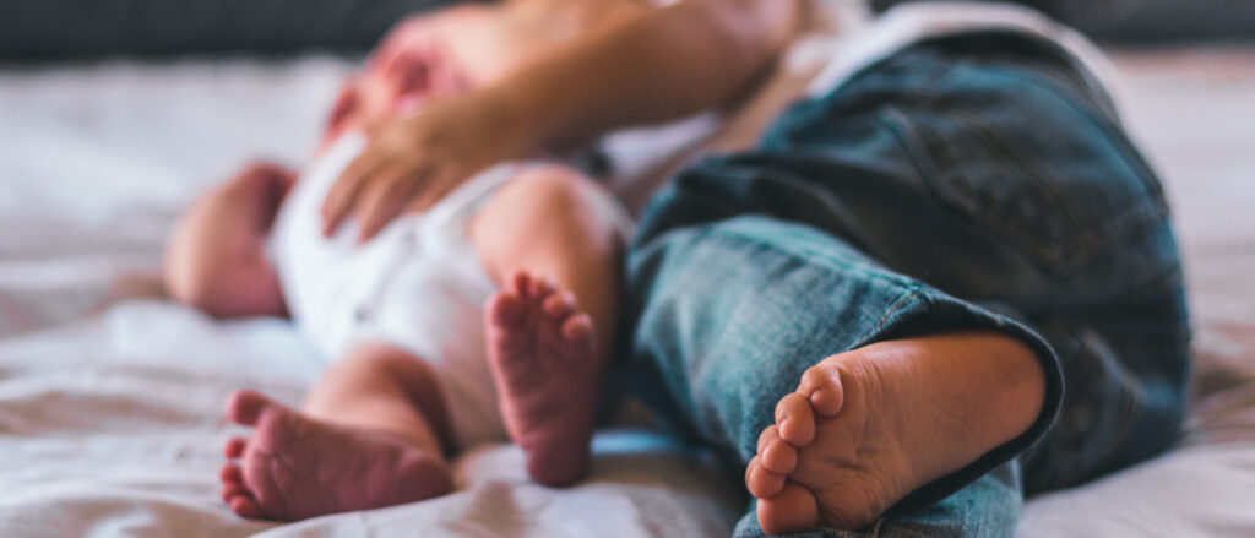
**I'm checking: the white onesie further than 30 cm from the camera?
A. No
B. Yes**
B.

**Range to the spot at pixel [885, 156]?
A. 59.1 cm
B. 100.4 cm**
A.

**Is the spot at pixel [787, 70] nearer the camera than the spot at pixel [963, 382], or is it the reverse?
A. the spot at pixel [963, 382]
B. the spot at pixel [787, 70]**
A.

**How far away from the viewer does the spot at pixel [954, 367] sit?
A. 29.9 cm
B. 20.5 cm
C. 43.7 cm
D. 14.1 cm**
C.

**Distance of the spot at pixel [787, 70] relative to the white onesie @ [398, 282]?
A. 16.9 cm
B. 33.9 cm**
B.

